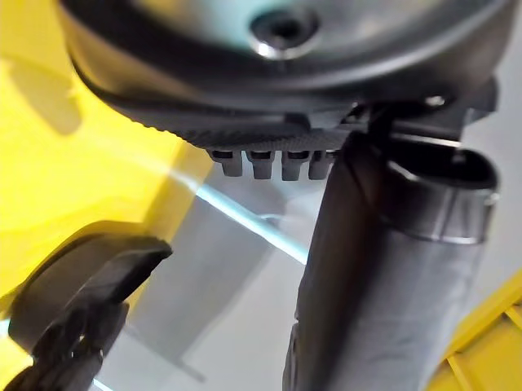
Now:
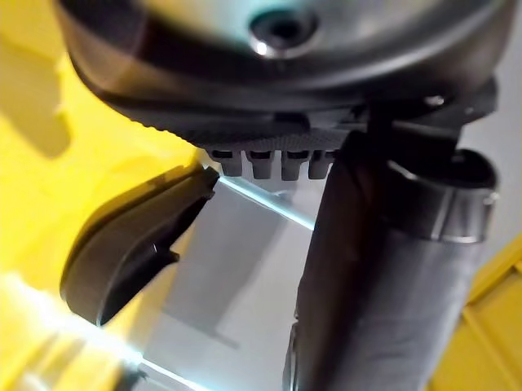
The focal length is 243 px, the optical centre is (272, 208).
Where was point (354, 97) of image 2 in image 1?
on the gripper
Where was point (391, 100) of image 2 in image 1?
on the gripper
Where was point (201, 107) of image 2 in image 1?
on the gripper
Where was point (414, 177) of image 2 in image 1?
on the gripper
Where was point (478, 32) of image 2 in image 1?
on the gripper
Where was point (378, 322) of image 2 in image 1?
on the gripper
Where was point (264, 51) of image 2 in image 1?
moved
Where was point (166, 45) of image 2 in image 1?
on the gripper
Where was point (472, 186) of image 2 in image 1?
on the gripper
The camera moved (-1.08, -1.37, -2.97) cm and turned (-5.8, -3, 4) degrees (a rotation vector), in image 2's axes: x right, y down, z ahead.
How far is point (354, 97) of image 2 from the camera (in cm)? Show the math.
Match in image 1: it moves with the camera, so can't triangulate
Estimated depth ≈ 4.8 cm
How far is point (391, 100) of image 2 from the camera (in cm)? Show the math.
Match in image 1: it moves with the camera, so can't triangulate
Estimated depth ≈ 4.9 cm
